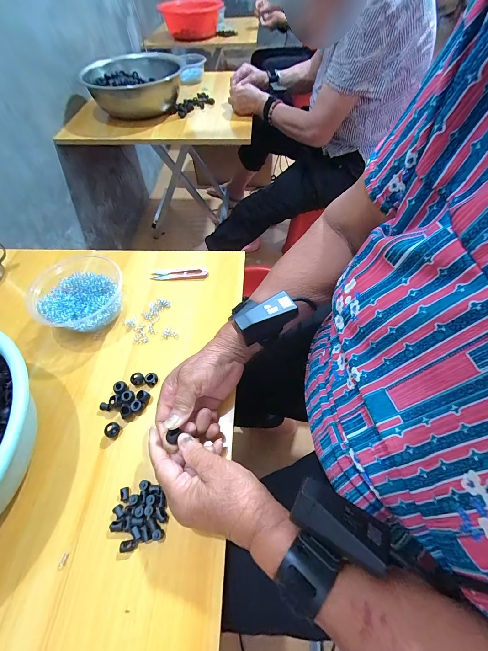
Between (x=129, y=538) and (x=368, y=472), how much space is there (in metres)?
0.254

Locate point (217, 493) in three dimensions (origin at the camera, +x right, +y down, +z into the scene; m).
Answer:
(-0.024, 0.151, 0.243)

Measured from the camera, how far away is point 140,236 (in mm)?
1252

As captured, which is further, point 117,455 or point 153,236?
point 153,236

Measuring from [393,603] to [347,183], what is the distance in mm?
997

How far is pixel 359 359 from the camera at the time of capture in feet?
0.761

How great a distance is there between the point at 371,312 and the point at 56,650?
408 mm

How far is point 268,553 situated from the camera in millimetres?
218

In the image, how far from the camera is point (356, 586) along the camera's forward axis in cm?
19.4

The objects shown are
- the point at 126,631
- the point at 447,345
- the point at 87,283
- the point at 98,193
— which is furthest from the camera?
the point at 98,193

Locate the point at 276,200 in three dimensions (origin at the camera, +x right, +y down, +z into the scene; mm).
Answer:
(107, -412, 896)

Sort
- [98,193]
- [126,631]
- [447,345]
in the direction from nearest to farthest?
[447,345] < [126,631] < [98,193]

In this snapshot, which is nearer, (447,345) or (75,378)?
(447,345)

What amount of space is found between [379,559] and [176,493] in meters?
0.171

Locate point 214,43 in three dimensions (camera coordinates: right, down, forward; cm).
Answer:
(-15.9, -149.9, 143.8)

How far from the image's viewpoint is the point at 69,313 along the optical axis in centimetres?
40.4

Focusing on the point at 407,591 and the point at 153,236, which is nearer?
the point at 407,591

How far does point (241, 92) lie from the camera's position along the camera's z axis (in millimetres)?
837

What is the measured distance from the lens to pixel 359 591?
191mm

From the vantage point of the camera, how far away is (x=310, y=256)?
0.320m

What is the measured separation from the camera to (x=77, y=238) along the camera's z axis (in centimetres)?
90.4

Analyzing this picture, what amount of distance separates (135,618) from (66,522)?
0.119 meters

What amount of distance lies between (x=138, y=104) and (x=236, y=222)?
0.424m
